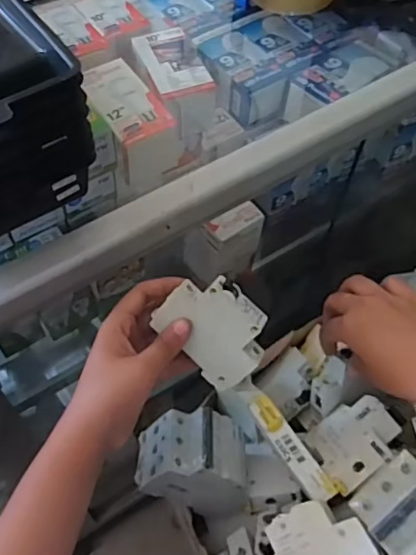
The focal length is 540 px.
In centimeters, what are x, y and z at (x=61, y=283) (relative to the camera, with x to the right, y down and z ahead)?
(-11.9, 0.4, 42.9)

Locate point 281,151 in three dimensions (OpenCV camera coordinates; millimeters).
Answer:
(65, -116, 492)

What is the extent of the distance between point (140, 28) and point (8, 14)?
0.848ft

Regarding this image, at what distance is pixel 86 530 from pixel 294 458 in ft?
3.033

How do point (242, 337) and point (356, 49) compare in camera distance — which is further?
point (356, 49)

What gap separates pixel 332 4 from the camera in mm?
612

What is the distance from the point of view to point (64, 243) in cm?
43.6

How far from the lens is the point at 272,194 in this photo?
0.687 m

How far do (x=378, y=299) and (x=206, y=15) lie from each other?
464 millimetres

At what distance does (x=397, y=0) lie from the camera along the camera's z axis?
0.588 meters

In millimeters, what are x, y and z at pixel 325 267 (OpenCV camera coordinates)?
(228, -26, 1125)

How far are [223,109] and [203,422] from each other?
386mm

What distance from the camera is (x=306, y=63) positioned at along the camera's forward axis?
0.649 metres

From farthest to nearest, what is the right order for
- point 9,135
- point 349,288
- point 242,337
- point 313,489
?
point 349,288, point 313,489, point 242,337, point 9,135

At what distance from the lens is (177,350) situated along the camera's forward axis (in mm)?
398

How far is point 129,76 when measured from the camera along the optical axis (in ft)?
1.783

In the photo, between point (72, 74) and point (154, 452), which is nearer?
point (72, 74)

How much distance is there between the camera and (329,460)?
44.8cm

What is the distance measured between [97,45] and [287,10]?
0.222 m

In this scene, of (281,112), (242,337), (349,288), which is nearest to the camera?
(242,337)

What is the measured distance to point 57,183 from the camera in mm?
400

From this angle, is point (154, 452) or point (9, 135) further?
point (154, 452)

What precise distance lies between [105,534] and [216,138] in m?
1.035
